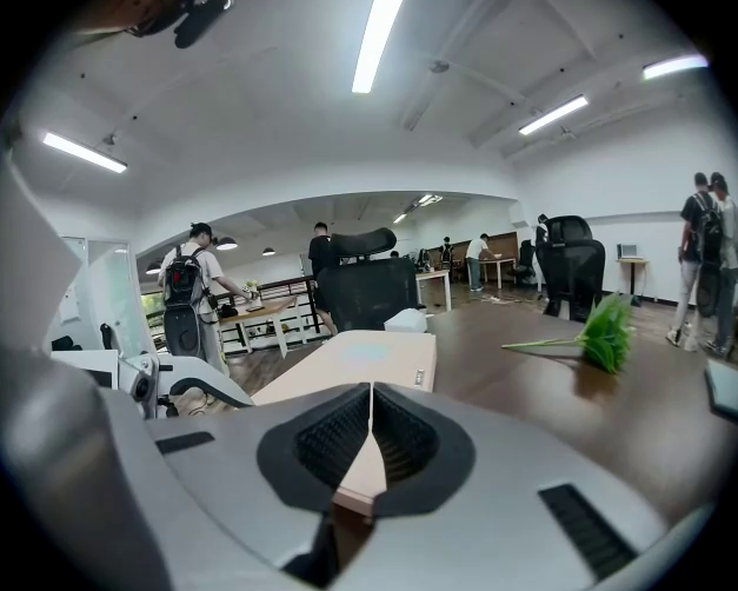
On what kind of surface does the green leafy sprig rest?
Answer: The green leafy sprig rests on a dark brown tabletop.
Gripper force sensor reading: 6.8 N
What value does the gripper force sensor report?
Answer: It reports 6.8 N.
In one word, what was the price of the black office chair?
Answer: Unknown.
Say the depth of pixel (252, 284). [metres] Roughly is fine. Just the number.
Answer: 1.8
Is the spot near (369, 354) set back farther from the camera than pixel (532, 271)?
Answer: no
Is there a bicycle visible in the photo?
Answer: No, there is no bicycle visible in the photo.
